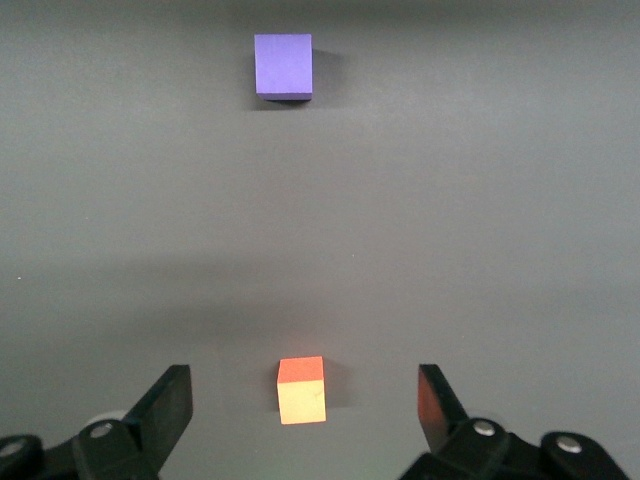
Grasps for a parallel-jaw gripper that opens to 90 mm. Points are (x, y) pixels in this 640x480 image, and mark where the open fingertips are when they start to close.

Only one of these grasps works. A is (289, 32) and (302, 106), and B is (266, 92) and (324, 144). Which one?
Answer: A

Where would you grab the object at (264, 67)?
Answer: [[249, 70], [320, 70]]

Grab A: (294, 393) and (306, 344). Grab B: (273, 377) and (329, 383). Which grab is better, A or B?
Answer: B

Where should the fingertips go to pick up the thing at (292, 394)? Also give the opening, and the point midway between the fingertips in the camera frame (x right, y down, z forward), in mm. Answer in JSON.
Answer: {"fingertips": [[273, 390], [331, 385]], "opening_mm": 81, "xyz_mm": [-28, 205, 541]}

